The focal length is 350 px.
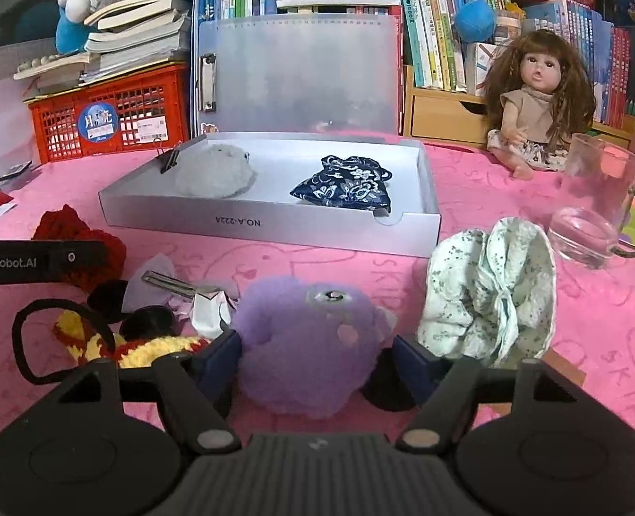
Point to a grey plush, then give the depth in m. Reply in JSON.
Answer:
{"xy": [215, 172], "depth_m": 0.323}

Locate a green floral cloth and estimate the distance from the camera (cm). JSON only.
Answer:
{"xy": [489, 293], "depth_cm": 14.4}

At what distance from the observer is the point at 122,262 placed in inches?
8.92

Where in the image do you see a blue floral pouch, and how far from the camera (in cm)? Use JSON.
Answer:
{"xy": [343, 184], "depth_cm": 28.4}

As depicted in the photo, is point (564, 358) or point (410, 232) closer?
point (564, 358)

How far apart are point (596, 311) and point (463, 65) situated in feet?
1.714

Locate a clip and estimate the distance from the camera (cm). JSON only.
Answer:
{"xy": [168, 283], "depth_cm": 19.4}

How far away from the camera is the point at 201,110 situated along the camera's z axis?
1.664ft

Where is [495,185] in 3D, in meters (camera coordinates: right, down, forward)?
(0.218, -0.088, 0.386)

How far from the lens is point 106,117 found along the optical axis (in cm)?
53.4

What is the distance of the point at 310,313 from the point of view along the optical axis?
0.128 m

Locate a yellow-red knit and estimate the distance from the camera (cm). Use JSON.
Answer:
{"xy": [135, 347], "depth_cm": 14.7}

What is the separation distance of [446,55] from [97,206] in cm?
60.2

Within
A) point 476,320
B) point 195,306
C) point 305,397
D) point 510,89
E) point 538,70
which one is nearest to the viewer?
point 305,397

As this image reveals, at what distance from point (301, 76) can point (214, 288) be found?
0.437 m

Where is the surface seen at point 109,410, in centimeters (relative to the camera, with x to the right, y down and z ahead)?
(-4.2, 3.1, 5.8)

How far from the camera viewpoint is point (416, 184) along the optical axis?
0.367 metres

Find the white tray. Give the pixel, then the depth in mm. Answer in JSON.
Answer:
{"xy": [272, 227], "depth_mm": 260}

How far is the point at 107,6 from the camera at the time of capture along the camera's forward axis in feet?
1.332

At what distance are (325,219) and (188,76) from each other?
0.456 metres

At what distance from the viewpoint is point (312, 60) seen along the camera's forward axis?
0.493 metres

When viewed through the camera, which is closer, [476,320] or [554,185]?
[476,320]

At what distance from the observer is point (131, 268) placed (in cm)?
24.1
